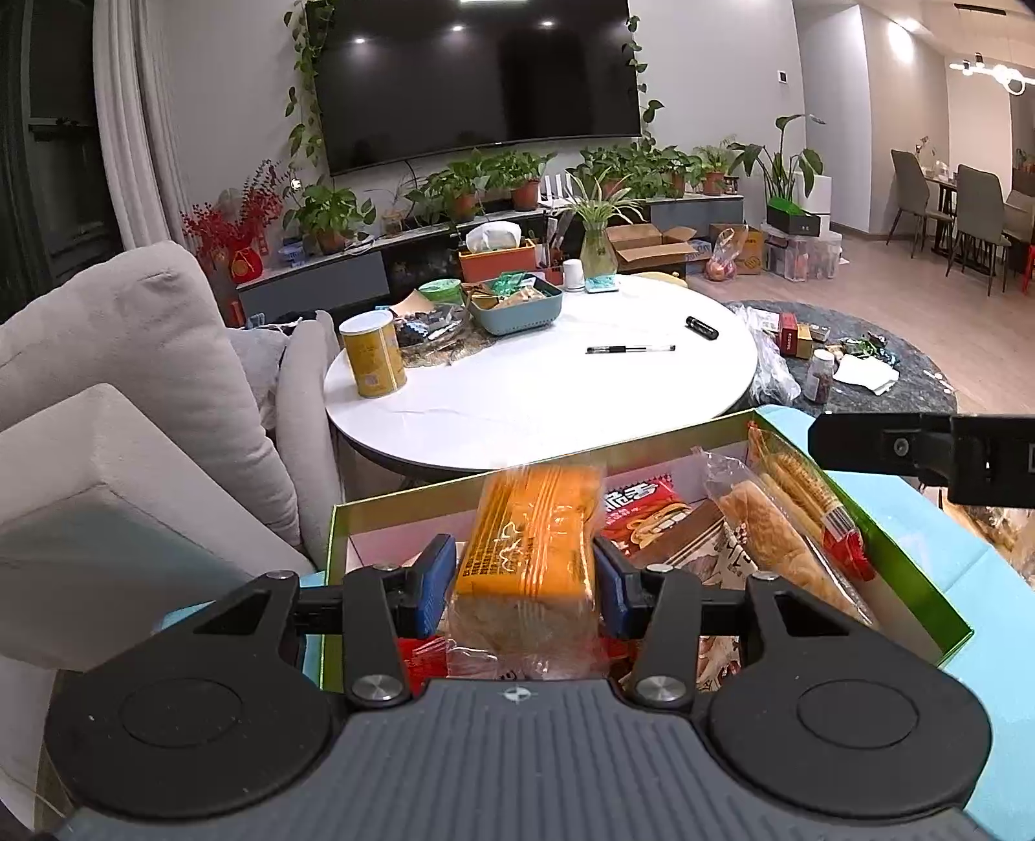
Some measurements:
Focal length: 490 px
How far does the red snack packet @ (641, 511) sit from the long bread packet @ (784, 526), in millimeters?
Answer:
Best guess: 76 millimeters.
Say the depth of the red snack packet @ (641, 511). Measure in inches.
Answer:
10 inches.
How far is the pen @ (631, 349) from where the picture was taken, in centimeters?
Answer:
Approximately 75 centimeters.
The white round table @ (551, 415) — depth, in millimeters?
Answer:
Maybe 618 millimeters.
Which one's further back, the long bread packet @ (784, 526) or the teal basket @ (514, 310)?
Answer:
That would be the teal basket.
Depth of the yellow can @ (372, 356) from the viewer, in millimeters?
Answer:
691 millimeters.
